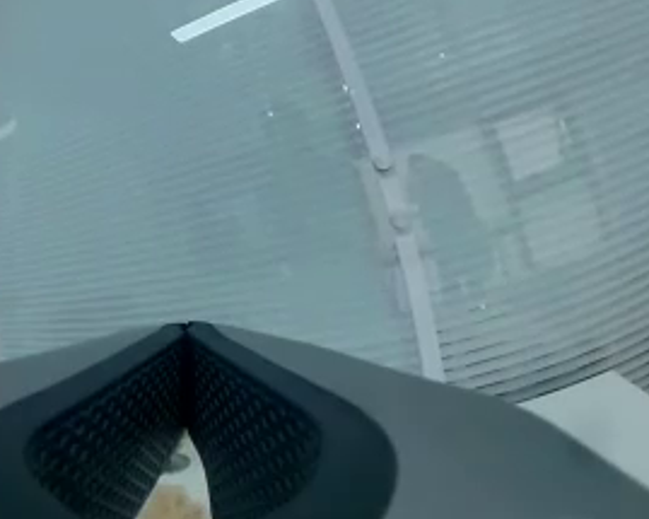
point (355, 346) z distance from camera (cm): 66.7
distance from camera to point (459, 131) (cm): 59.8
depth at point (13, 114) (cm): 70.0
measured depth of point (430, 257) (cm): 62.5
